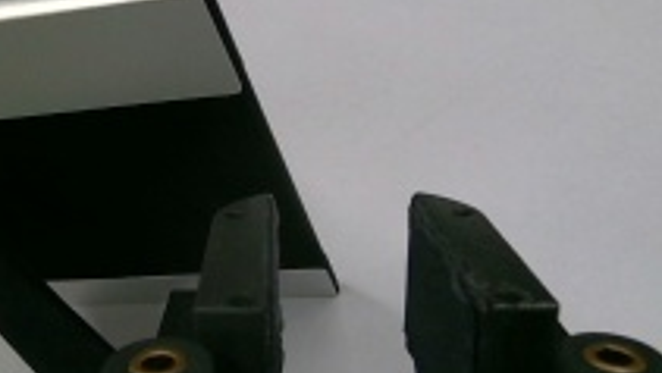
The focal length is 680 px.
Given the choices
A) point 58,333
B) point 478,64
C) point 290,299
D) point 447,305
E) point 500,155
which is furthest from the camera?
point 478,64

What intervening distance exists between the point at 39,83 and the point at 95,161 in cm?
3.3

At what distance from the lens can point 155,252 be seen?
0.746 ft

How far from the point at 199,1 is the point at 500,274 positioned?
8.4 centimetres

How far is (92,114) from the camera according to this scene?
0.162 m

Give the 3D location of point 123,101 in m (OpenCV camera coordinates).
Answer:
(-0.049, -0.020, 0.158)

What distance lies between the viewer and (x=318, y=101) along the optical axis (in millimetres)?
325

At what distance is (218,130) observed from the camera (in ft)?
0.550

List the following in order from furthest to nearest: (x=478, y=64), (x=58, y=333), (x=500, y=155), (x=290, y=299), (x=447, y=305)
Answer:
(x=478, y=64), (x=500, y=155), (x=290, y=299), (x=58, y=333), (x=447, y=305)

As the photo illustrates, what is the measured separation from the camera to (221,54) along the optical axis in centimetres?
14.4

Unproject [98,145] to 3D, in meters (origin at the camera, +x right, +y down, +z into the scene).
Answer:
(-0.061, -0.011, 0.174)

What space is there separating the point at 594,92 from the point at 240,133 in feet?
0.636

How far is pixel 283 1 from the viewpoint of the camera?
0.386 meters

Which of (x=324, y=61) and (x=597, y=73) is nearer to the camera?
(x=597, y=73)

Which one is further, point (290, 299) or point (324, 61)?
point (324, 61)

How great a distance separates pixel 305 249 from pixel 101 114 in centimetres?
8.5

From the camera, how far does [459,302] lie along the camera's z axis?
79 mm

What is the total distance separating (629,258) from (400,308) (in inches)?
3.24

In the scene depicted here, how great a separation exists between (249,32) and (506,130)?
0.153 m

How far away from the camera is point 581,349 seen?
0.235 feet

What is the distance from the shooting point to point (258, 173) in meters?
0.183

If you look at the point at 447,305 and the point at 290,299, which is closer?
the point at 447,305

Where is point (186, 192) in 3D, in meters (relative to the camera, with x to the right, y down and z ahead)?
(-0.042, 0.002, 0.194)
